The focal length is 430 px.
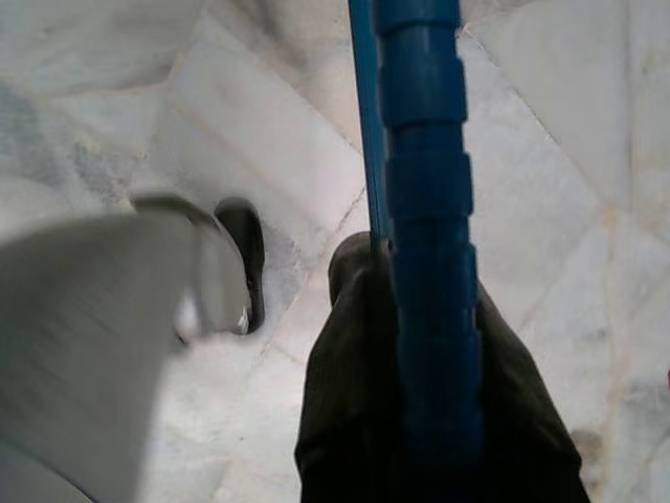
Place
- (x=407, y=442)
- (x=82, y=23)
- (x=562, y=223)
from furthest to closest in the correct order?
1. (x=562, y=223)
2. (x=82, y=23)
3. (x=407, y=442)

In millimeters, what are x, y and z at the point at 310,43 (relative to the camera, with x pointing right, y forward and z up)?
(-37, 587, 280)

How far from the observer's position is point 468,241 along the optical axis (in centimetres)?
6.1

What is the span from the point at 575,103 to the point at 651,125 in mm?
134

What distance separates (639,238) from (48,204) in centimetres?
89.0

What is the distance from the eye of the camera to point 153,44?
0.57 meters

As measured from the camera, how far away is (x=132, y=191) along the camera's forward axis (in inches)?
23.08

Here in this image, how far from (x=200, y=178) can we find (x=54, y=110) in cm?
21.0

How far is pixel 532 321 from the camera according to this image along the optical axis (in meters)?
0.68

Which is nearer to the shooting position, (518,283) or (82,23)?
(82,23)

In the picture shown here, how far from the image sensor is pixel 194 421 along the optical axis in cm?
63.8

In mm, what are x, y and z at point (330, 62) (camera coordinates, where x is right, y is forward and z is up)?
(-9, 592, 255)

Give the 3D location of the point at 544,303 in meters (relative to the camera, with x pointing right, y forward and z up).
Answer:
(0.333, 0.678, -0.092)

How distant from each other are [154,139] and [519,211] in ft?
1.78

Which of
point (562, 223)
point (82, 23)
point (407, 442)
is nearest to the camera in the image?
point (407, 442)

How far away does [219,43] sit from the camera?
576 mm

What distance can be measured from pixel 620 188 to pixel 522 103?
0.698ft

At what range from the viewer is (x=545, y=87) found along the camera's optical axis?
0.63m

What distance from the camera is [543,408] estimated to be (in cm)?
6.2

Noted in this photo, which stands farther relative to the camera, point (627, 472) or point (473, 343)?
point (627, 472)

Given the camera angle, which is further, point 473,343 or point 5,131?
point 5,131

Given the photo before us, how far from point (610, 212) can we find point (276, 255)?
20.81 inches

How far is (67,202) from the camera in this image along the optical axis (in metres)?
0.58
